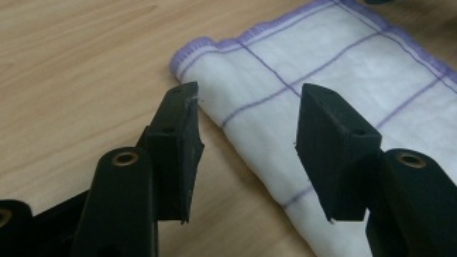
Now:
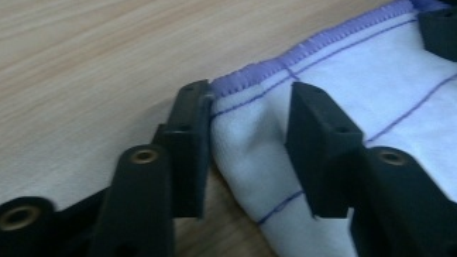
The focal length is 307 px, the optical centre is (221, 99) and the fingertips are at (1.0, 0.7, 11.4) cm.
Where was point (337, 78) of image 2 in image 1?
[274, 48]
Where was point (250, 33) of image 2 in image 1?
[216, 27]
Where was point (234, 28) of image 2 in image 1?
[206, 26]
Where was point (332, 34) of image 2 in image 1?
[271, 23]
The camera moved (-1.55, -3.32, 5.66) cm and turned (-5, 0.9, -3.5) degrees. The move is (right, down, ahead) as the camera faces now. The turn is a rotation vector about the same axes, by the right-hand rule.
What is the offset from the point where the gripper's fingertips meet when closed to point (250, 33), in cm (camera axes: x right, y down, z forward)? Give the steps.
In image 1: (216, 27)
Lens distortion: small
Corrected for the turn = (216, 27) rotated by (5, -0.9, 3.5) degrees = (216, -2)
Disparity in y = -2 - 33 = -35 px
Pixels from centre = -2 - 99 = -101 px
Depth = (focal length * move down - pixels from centre * move ahead) / disparity = (307 * (-3.32) - (-101) * 5.66) / (-35) = (-1019.24 - (-571.66)) / (-35) = -447.58 / (-35) = 12.8 cm
Right of the camera = (x - centre x) * depth / focal length = (250 - 221) * 12.8 / 307 = 1.2 cm
Down from the camera = (y - centre y) * depth / focal length = (33 - 99) * 12.8 / 307 = -2.8 cm
Offset = (right, down, depth) - fingertips = (1.2, -2.8, 12.8) - (1.0, 0.7, 11.4) = (0.2, -3.5, 1.4) cm
Would closing now pinch that exact spot? no
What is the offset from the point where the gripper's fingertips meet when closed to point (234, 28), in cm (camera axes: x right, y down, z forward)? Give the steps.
In image 1: (206, 26)
Lens distortion: small
Corrected for the turn = (206, 26) rotated by (5, -0.9, 3.5) degrees = (206, -4)
Disparity in y = -4 - 28 = -32 px
Pixels from centre = -4 - 99 = -103 px
Depth = (focal length * move down - pixels from centre * move ahead) / disparity = (307 * (-3.32) - (-103) * 5.66) / (-32) = (-1019.24 - (-582.98)) / (-32) = -436.26 / (-32) = 13.6 cm
Right of the camera = (x - centre x) * depth / focal length = (234 - 221) * 13.6 / 307 = 0.6 cm
Down from the camera = (y - centre y) * depth / focal length = (28 - 99) * 13.6 / 307 = -3.1 cm
Offset = (right, down, depth) - fingertips = (0.6, -3.1, 13.6) - (1.0, 0.7, 11.4) = (-0.4, -3.8, 2.2) cm
Would closing now pinch that exact spot? no
